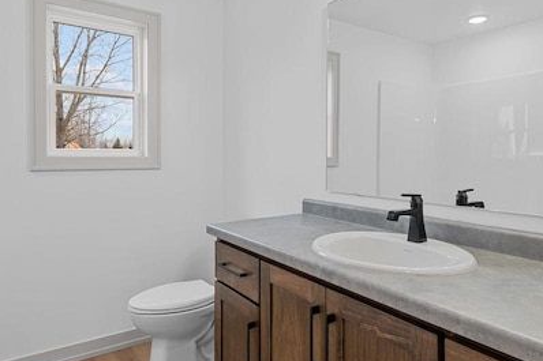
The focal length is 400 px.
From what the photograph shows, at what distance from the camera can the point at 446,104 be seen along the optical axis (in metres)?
1.51

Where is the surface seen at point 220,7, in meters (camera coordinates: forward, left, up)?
(2.88, 0.38, 1.27)

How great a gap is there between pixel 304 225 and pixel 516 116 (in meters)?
0.89

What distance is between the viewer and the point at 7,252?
2199 millimetres

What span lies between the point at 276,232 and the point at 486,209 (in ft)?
2.46

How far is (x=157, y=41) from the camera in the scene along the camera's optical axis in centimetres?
261

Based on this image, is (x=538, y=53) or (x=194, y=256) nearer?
(x=538, y=53)

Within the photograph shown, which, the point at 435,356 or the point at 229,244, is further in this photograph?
the point at 229,244

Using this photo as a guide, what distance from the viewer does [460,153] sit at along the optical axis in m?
1.48

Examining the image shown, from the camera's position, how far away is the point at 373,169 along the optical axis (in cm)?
177

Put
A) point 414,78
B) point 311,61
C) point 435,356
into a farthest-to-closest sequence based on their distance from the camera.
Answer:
point 311,61, point 414,78, point 435,356

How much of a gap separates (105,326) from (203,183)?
1110 millimetres

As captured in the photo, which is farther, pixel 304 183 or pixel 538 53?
pixel 304 183

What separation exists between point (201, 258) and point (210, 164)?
678mm

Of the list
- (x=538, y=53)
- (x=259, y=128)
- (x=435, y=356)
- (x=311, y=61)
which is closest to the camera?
(x=435, y=356)

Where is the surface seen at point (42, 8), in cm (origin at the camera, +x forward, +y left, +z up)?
(222, 130, 98)

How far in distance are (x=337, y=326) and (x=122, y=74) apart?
87.3 inches

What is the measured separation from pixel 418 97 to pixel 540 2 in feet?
1.63

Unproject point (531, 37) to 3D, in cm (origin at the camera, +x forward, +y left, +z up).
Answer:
(125, -81, 45)

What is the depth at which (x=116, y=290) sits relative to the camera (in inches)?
100

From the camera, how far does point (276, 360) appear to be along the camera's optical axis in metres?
1.36

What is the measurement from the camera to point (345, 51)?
6.11ft

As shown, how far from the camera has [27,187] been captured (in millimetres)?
2242
